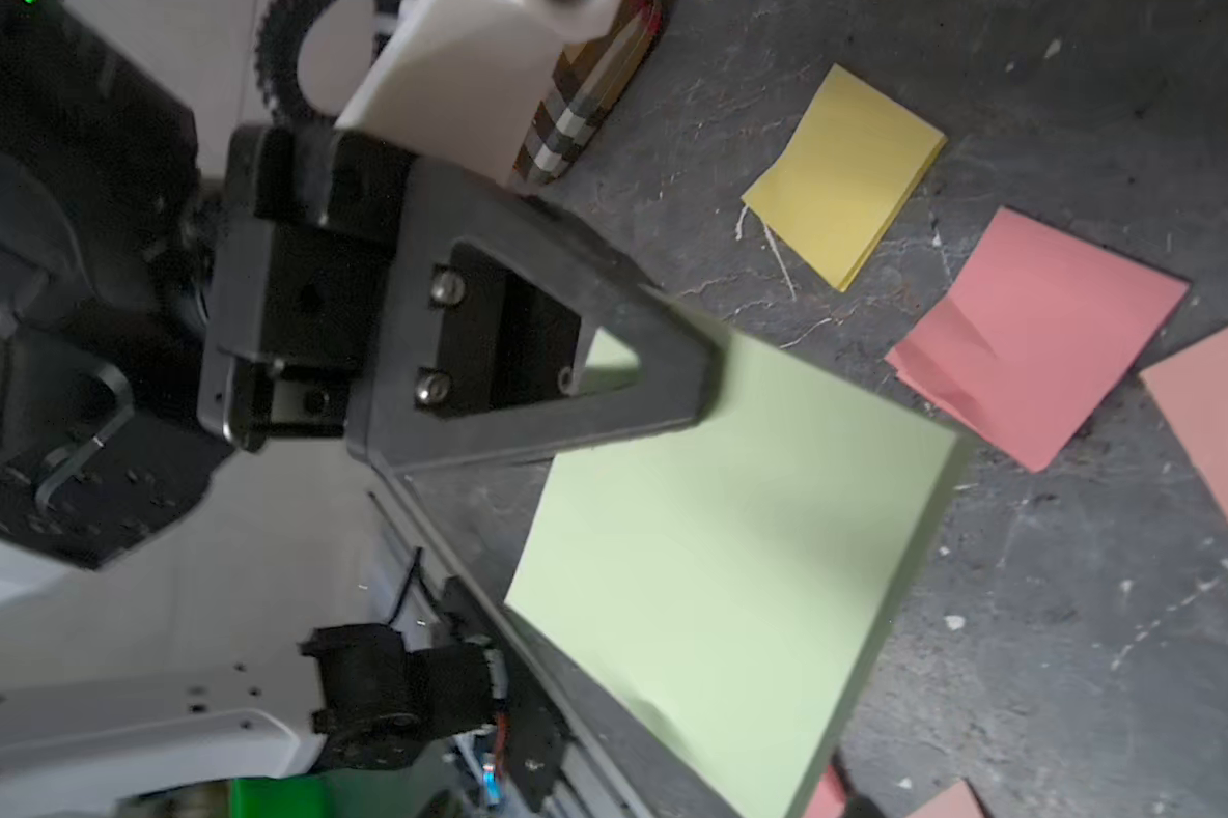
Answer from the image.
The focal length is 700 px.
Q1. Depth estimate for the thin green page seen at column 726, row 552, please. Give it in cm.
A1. around 14.1 cm

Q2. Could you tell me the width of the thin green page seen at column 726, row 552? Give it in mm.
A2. around 80 mm

